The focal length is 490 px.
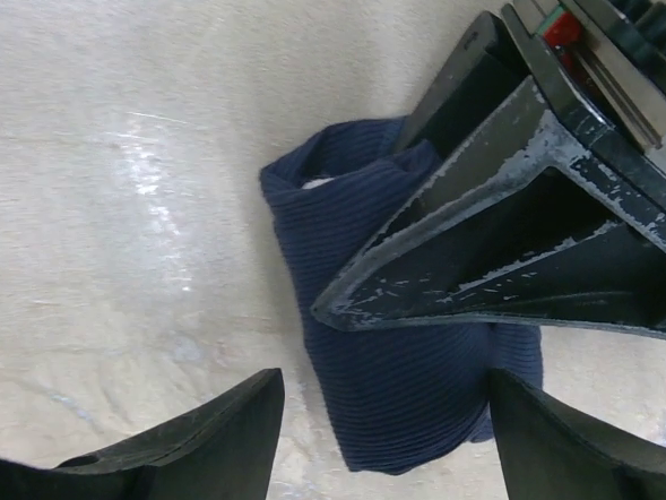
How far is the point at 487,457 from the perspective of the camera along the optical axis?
0.194 m

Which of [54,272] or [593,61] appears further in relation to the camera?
[54,272]

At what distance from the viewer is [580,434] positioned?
0.081m

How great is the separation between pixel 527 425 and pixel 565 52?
77 millimetres

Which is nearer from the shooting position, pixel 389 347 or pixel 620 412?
pixel 389 347

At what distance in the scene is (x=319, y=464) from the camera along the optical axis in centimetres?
19.1

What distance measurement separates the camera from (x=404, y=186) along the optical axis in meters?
0.112

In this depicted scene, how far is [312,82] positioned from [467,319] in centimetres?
8.2

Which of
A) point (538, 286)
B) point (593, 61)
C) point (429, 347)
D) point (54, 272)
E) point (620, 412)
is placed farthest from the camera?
point (620, 412)

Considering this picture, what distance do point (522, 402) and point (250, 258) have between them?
0.313ft

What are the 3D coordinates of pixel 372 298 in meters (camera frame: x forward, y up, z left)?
(0.123, -0.012, -0.010)

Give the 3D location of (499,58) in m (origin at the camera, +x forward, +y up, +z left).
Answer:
(0.109, 0.044, -0.038)

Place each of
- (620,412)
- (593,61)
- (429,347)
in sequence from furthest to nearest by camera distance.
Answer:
(620,412) → (429,347) → (593,61)

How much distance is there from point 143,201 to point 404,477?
142 millimetres

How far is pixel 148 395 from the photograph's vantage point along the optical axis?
0.584 feet

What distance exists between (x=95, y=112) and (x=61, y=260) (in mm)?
47

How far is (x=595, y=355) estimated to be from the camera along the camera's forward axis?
0.182 meters

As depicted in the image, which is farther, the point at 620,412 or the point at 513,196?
the point at 620,412

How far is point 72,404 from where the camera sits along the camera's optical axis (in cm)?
17.8

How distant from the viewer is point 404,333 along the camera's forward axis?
0.134 m

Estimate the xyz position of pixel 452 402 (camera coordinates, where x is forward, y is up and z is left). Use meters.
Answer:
(0.138, -0.044, -0.035)

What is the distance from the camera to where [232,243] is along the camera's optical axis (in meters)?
0.162

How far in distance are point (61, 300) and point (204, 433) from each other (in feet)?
0.329
